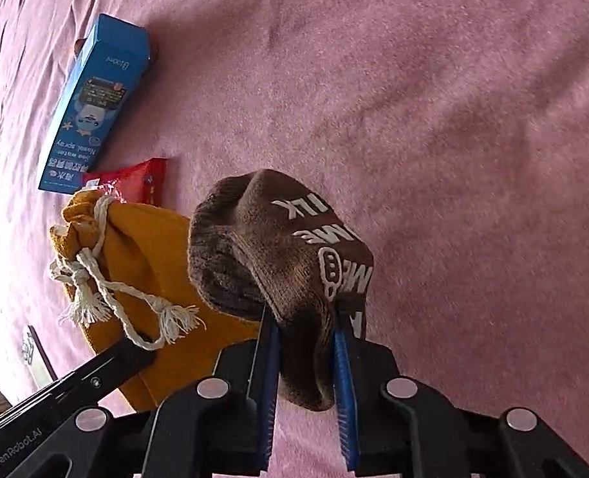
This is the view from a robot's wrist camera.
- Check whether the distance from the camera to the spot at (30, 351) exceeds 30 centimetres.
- Yep
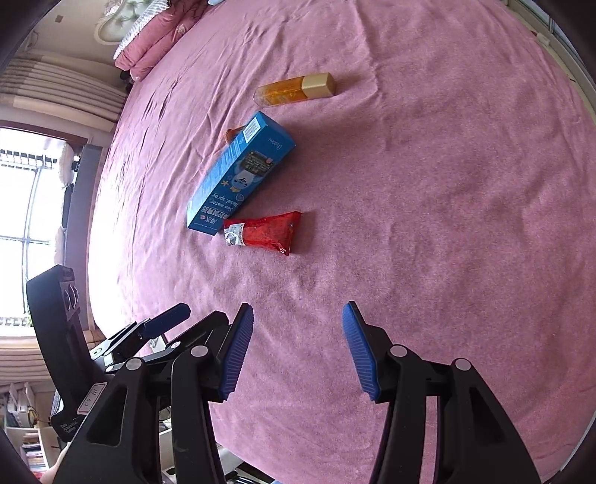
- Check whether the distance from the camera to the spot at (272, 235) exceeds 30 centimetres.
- Nope
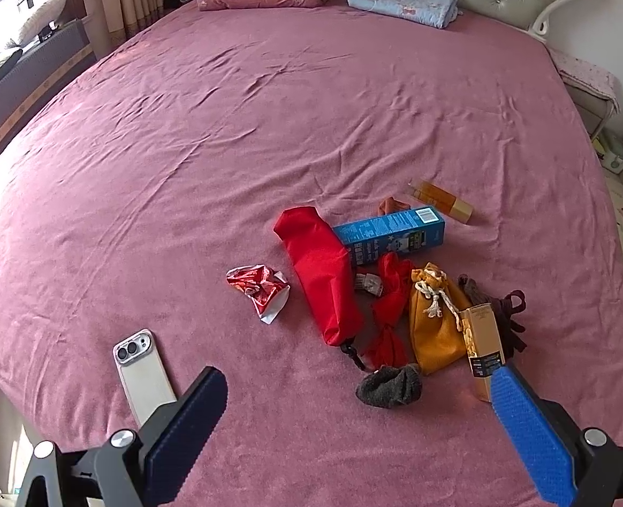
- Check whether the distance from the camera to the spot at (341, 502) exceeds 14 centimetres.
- Yep
